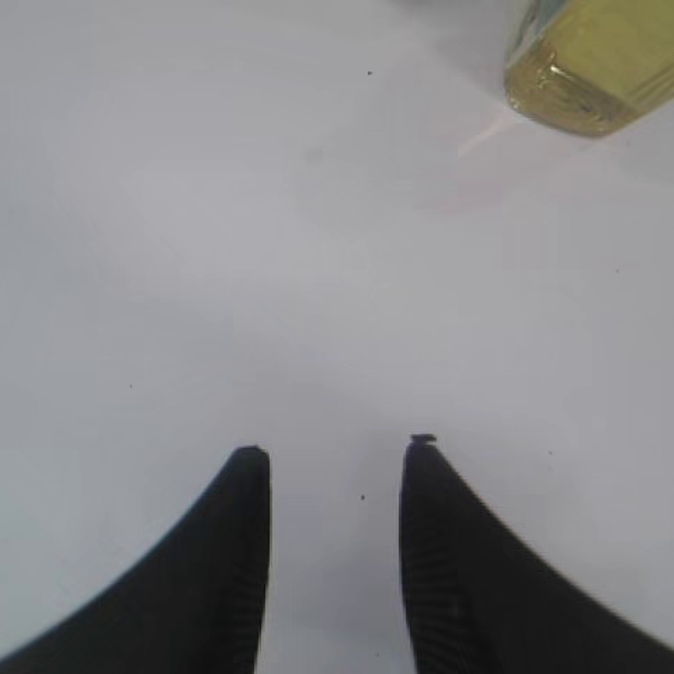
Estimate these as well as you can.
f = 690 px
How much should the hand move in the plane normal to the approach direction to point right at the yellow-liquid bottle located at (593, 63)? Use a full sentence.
To center the yellow-liquid bottle located at (593, 63) on the tool axis, the gripper moves 9.7 cm to the right and 6.7 cm up.
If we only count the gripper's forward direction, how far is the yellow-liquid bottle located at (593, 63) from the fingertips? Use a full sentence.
Along the tool axis, the yellow-liquid bottle located at (593, 63) sits beyond the tool tip by 17.5 cm.
